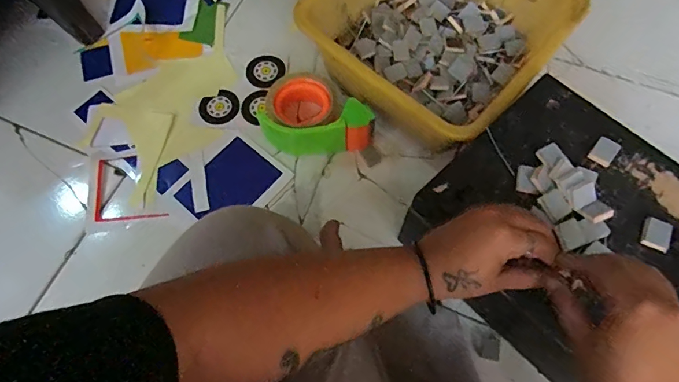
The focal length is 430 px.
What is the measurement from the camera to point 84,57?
0.653 metres

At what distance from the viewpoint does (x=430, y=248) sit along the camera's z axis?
35.9 centimetres

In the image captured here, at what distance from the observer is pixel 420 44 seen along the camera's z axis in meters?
0.575

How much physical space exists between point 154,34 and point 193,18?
67 mm

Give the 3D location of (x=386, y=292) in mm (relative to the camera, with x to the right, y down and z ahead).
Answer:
(34, 74, 317)

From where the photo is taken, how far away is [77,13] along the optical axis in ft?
2.325

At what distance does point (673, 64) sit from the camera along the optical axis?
2.119ft

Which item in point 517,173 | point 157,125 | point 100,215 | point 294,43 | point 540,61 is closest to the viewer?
point 517,173

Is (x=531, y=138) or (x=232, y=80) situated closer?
(x=531, y=138)

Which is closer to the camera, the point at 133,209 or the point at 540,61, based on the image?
the point at 540,61

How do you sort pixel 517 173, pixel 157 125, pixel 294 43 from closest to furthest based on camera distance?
pixel 517 173 → pixel 157 125 → pixel 294 43

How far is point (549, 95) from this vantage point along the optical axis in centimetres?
45.7

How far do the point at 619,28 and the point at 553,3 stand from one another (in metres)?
0.183

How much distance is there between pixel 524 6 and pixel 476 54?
3.82 inches

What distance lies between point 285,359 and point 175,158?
0.411 m

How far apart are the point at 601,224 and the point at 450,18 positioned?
1.127 ft

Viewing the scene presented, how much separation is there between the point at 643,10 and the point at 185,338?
2.594 ft

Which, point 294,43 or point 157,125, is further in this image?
point 294,43

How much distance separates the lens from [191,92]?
0.636m

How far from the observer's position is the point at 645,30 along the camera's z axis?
669 millimetres

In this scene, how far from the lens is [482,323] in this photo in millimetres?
501

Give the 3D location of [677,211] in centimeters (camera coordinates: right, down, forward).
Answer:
(30.8, 1.9, 40.7)

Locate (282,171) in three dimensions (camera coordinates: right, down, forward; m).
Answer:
(-0.077, -0.026, 0.583)
